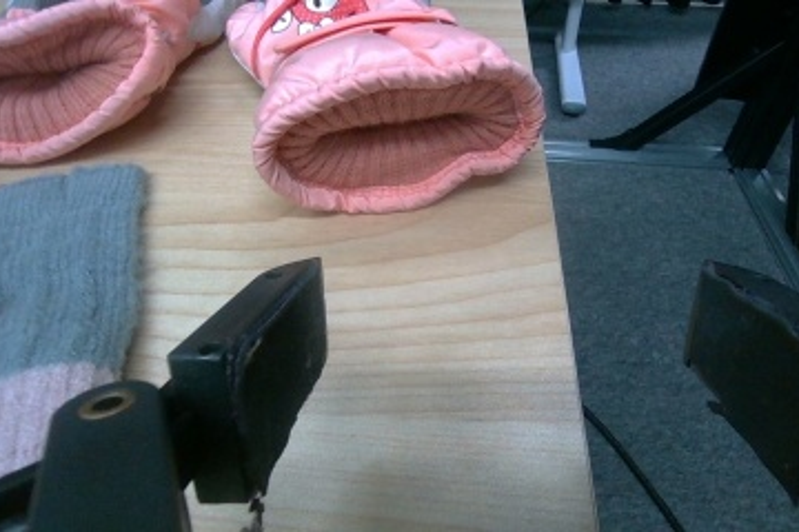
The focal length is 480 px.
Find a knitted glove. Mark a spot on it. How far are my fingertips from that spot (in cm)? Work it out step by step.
Where the fingertips would meet: at (496, 293), depth ≈ 11.2 cm
Knitted glove: at (402, 107), depth ≈ 15.7 cm
Ahead = object depth - fingertip depth = 15.7 - 11.2 = 4.5 cm
Right of the fingertips ≈ -2.7 cm
Down from the fingertips ≈ -5.8 cm
Distance = √(ahead² + right² + down²) = √(4.5² + (-2.7)² + (-5.8)²) = 7.8 cm
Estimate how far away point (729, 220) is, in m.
1.11
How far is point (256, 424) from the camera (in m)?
0.07
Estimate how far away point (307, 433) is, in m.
0.12
